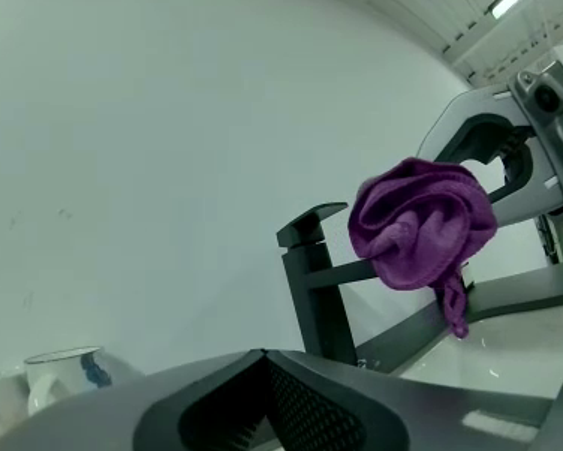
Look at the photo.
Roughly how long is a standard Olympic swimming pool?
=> 50 metres
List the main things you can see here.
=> There is a faucet, a purple cloth, a mug, a pale wall, dark gripper fingers and part of a robot arm.
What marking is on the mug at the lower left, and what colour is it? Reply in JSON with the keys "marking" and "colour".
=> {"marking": "patch", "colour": "blue"}
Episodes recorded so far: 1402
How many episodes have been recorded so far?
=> So far, 1402 episodes have been recorded.
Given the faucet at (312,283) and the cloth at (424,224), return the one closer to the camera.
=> That's the cloth.
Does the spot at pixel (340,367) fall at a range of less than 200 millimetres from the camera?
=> yes
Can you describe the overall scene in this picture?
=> A wrist camera looks past dark gripper fingers toward a pale wall, with a dark faucet standing beside what looks like a sink. A bunched purple cloth is at the faucet's spout, and part of another robot arm or gripper reaches in from the right. A light-coloured mug sits at the lower left.
